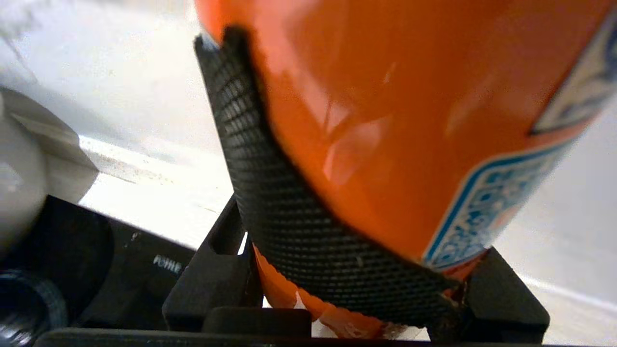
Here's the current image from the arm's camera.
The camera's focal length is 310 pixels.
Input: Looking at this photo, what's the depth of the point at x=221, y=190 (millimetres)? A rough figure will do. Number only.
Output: 371
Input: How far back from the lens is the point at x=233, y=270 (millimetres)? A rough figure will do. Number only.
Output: 86
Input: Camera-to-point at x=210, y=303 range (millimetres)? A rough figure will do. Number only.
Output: 77
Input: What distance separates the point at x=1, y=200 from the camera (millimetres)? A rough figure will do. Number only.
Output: 292
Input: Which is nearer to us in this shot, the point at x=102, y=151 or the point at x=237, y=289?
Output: point at x=237, y=289
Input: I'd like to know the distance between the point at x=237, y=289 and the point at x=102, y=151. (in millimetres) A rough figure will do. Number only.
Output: 384
